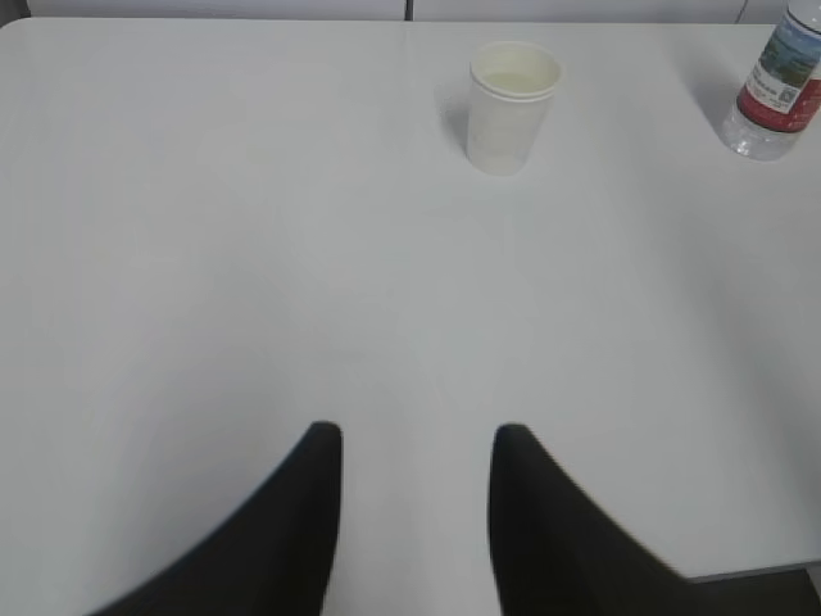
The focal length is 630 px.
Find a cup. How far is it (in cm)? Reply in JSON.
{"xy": [515, 76], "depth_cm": 51.7}
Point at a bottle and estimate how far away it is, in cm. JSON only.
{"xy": [776, 103], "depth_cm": 52.1}
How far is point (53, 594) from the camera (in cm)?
30.6
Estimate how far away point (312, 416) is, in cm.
37.5
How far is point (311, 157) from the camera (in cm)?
52.6
